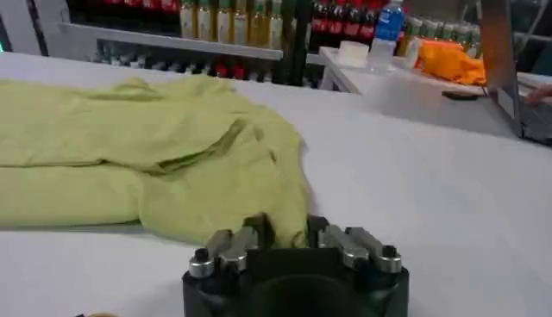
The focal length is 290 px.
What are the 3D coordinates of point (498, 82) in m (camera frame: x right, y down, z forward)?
(0.478, -0.178, 0.615)

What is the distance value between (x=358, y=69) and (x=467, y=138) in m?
0.442

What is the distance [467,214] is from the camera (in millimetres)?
285

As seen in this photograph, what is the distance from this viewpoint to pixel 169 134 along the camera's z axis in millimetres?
322

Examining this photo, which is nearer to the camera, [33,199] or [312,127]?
[33,199]

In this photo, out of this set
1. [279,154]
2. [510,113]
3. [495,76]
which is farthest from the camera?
[495,76]

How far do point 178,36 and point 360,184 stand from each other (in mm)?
1134

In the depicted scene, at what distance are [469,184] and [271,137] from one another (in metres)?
0.245

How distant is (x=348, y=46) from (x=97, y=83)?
79.1 cm

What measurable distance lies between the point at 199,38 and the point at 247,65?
0.281m

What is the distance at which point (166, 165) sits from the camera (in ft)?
0.921

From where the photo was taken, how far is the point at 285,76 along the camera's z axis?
1206mm

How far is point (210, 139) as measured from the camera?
0.318 meters

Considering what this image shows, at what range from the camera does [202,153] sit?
30.0 centimetres

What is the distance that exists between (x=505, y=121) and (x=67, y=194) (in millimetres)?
740

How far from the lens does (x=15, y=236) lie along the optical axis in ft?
0.639

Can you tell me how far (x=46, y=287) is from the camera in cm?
16.8

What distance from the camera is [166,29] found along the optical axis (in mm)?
1165

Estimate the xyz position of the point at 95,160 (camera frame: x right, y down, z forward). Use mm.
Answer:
(-173, -3, 267)

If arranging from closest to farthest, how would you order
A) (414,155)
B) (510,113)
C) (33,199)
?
(33,199) → (414,155) → (510,113)

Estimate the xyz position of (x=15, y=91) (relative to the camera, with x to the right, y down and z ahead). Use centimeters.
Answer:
(-35.6, -9.8, 38.2)

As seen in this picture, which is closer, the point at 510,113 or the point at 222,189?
the point at 222,189

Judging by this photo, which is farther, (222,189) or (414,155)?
(414,155)
